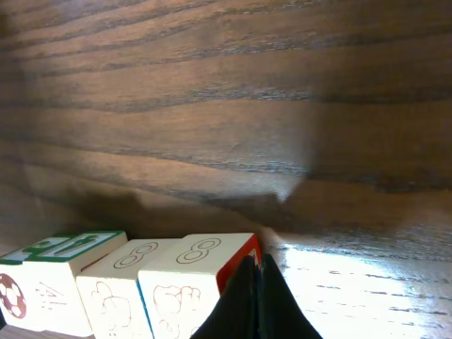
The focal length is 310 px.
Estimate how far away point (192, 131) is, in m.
0.113
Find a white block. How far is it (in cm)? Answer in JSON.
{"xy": [184, 278], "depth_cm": 9.0}
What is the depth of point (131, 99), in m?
0.121
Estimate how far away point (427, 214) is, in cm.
8.9
